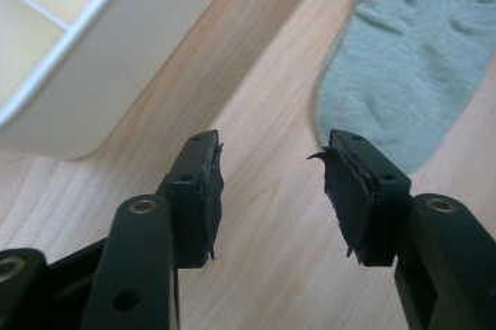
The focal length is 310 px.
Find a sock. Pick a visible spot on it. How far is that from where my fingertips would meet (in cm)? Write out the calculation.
Where the fingertips would meet: at (266, 146), depth ≈ 10.8 cm
Sock: at (415, 46), depth ≈ 18.9 cm
Ahead = object depth - fingertip depth = 18.9 - 10.8 = 8.1 cm
Right of the fingertips ≈ 9.5 cm
Down from the fingertips ≈ -6.5 cm
Straight-line distance = √(ahead² + right² + down²) = √(8.1² + 9.5² + (-6.5)²) = 14.1 cm
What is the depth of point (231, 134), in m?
0.17
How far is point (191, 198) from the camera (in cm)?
7.9
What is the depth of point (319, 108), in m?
0.18
